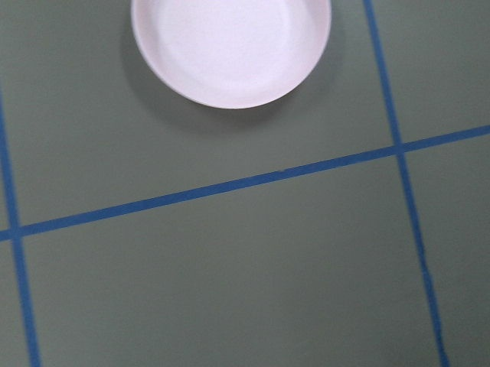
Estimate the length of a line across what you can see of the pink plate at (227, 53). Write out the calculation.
Actual size ≈ 17.9 cm
Opposite edges: (142, 54), (321, 54)
Size in the image = 321 − 142 = 179 px
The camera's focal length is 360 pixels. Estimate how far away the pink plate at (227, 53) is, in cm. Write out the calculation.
Distance from the camera = focal length × actual size ÷ size in the image = 360 × 17.9 ÷ 179 = 36.0 cm
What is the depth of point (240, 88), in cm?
37.1
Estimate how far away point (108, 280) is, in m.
0.349
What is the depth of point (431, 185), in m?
0.402
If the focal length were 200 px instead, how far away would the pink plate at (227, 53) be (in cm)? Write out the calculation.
Distance from the camera = focal length × actual size ÷ size in the image = 200 × 17.9 ÷ 179 = 20.0 cm
